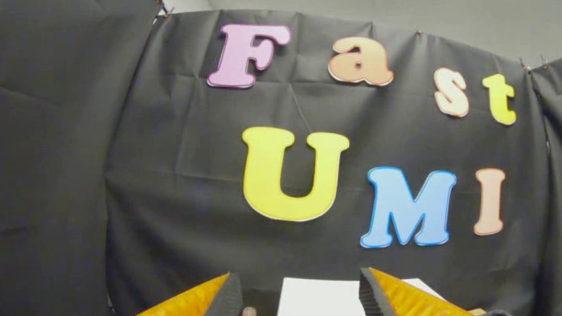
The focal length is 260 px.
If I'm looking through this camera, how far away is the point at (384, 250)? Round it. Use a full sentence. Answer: The camera's distance to the point at (384, 250) comes out to 31 inches.
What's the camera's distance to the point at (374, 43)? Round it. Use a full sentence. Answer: Measured from the camera, the point at (374, 43) is 38 inches away.
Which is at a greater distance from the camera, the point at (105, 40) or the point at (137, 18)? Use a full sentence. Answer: From the camera's viewpoint, the farther of the point at (105, 40) and the point at (137, 18) is the point at (137, 18).
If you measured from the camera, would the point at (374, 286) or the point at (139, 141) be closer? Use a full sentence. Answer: Between the point at (374, 286) and the point at (139, 141), the one that comes first in depth is the point at (374, 286).
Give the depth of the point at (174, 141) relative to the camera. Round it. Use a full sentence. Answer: The distance between the lens and the point at (174, 141) is 33 inches.
